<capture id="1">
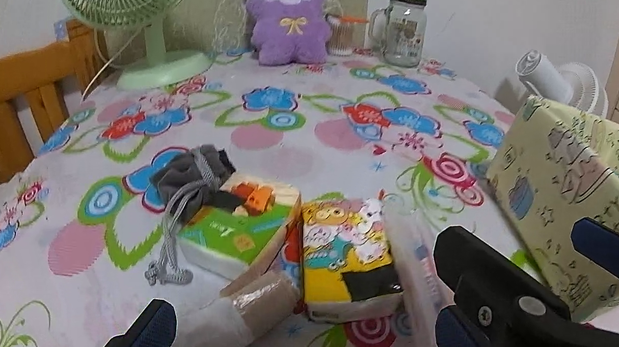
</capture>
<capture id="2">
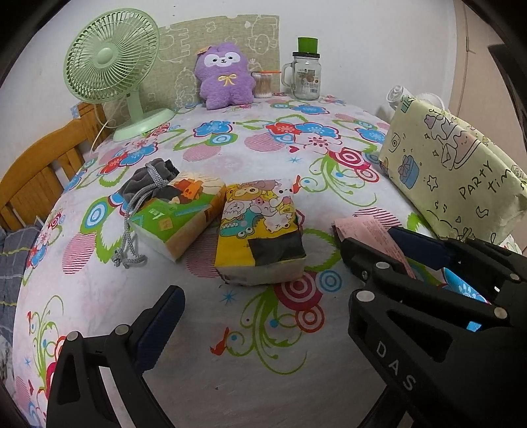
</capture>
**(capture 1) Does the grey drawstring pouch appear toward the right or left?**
left

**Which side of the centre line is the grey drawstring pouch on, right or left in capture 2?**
left

